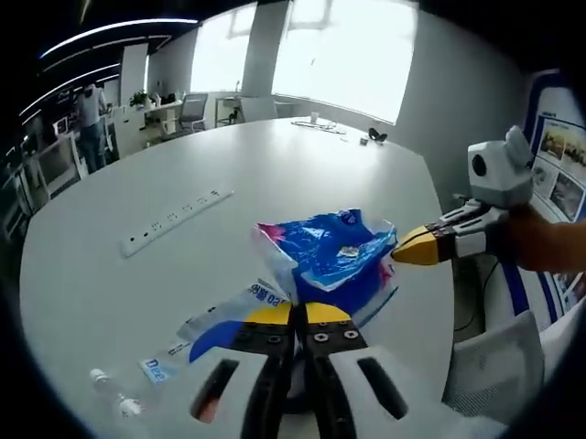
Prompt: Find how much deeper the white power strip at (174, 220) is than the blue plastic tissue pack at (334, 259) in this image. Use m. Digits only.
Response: 0.198

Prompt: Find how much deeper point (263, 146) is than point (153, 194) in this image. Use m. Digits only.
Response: 0.364

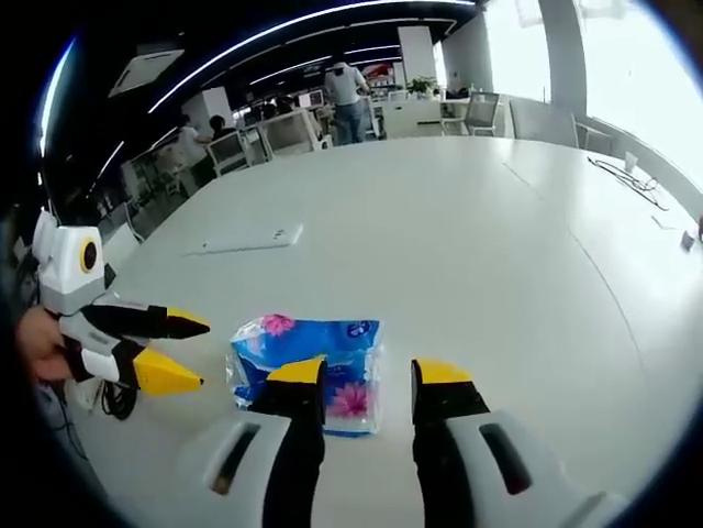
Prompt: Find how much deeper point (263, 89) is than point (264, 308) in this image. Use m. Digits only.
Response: 2.160

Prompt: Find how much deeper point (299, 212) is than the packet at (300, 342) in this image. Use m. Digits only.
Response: 0.223

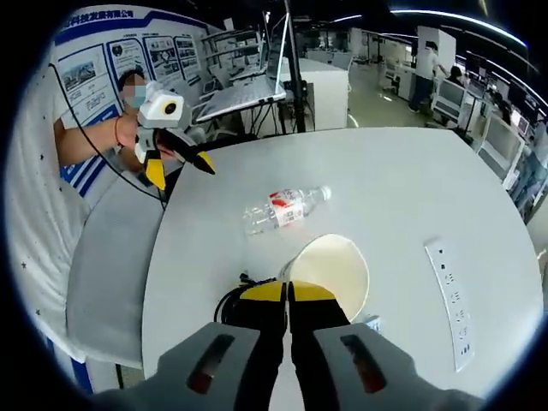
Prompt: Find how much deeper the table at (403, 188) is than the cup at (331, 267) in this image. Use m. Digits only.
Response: 0.227

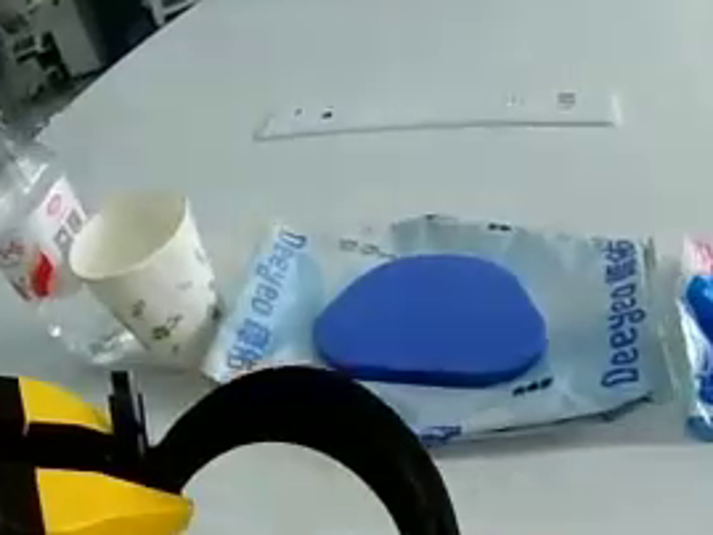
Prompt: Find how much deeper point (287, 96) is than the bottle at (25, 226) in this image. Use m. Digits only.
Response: 0.276

